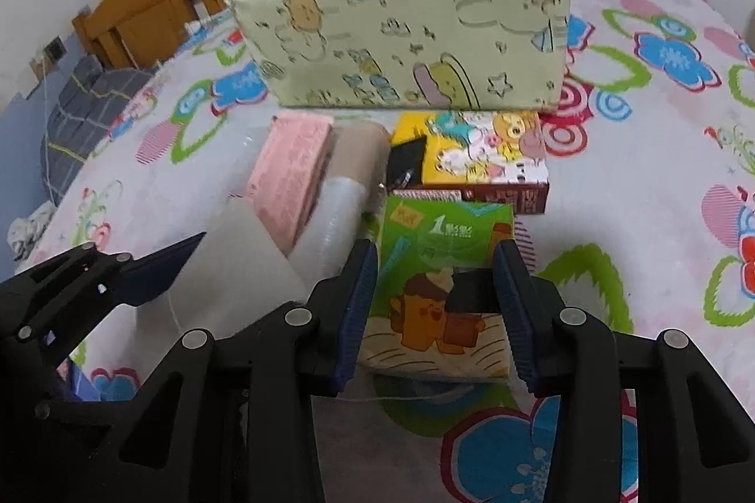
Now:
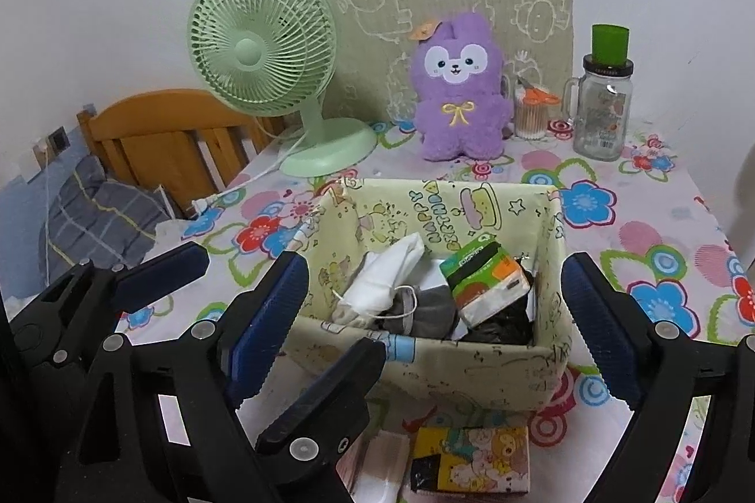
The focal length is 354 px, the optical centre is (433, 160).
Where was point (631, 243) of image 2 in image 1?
[634, 8]
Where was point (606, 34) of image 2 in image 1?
out of view
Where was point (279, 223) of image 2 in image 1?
hidden
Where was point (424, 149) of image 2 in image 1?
out of view
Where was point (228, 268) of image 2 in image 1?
[216, 57]
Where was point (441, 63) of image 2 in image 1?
out of view
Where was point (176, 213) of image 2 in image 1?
hidden
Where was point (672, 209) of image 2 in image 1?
out of view
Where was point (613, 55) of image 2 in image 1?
out of view
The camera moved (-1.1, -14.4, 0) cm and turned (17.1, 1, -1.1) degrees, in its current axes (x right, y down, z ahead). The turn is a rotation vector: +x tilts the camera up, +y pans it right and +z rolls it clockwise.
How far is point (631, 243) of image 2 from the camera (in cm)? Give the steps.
In image 1: (634, 8)
Lens distortion: too large to triangulate
Depth by eye ≈ 32.4 cm
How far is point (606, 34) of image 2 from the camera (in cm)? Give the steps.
In image 1: out of view, so can't triangulate
Depth by eye ≈ 38.9 cm
